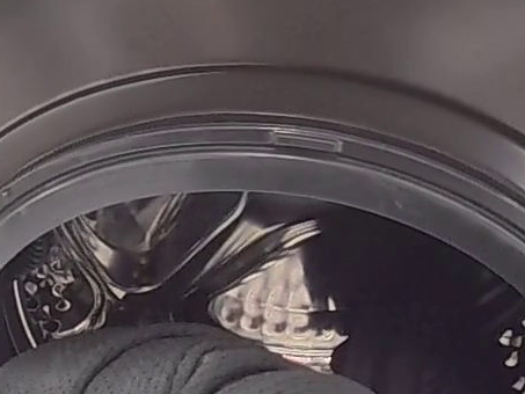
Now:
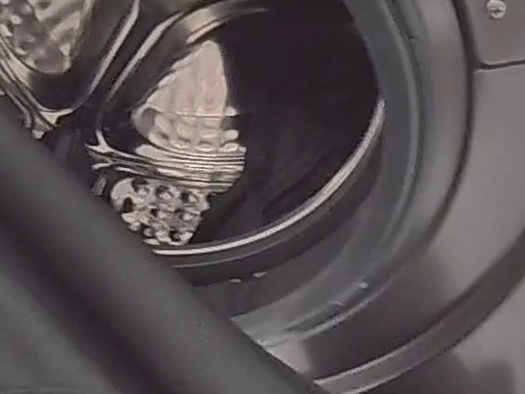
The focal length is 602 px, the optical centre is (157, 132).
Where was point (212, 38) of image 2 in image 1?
[300, 246]
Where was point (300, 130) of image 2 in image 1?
[414, 365]
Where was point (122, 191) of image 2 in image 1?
hidden
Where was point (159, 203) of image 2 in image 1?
out of view
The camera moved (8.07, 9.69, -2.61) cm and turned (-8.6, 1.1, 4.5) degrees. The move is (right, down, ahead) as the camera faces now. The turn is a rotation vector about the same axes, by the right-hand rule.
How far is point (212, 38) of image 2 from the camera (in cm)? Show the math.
In image 1: (300, 246)
Lens distortion: small
Without the rotation = (300, 246) rotated by (8.6, -1.1, -4.5) degrees = (291, 143)
Disparity in y = 143 - 38 = 105 px
Pixels from centre = 143 - 132 = 11 px
Depth = (focal length · move down - pixels from centre · move ahead) / disparity = (602 · 9.69 - 11 · (-2.61)) / 105 = (5833.38 - (-28.71)) / 105 = 5862.09 / 105 = 55.8 cm
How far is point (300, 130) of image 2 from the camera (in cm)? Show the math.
In image 1: (414, 365)
Lens distortion: too large to triangulate
Depth by eye ≈ 45.5 cm
